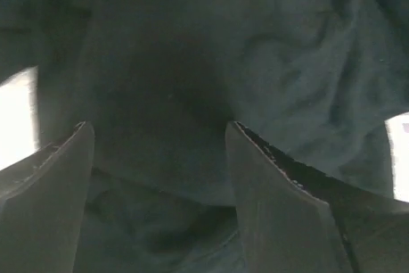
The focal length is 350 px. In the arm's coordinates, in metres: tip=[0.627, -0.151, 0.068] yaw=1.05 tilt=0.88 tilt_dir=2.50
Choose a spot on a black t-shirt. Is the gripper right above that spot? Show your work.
Black t-shirt: pixel (230, 11)
Spot straight below the gripper: (155, 135)
Offset right in the picture ≈ 0.025 m
Offset up in the picture ≈ 0.049 m
Picture right, in the arm's axes = (cos(yaw), sin(yaw)) = (cos(1.05), sin(1.05)) = (0.498, 0.867)
Picture up, in the arm's axes = (-sin(yaw), cos(yaw)) = (-0.867, 0.498)
Move = offset right × picture right + offset up × picture up = 0.025 × (0.498, 0.867) + 0.049 × (-0.867, 0.498) = (-0.030, 0.046) m
Target = tip + move = (0.627, -0.151) + (-0.030, 0.046) = (0.597, -0.105) m
Length of the move = √((-0.030)² + 0.046²) = 0.055 m
Lined up (within 0.02 m)? 0.055 ≥ 0.02, so no
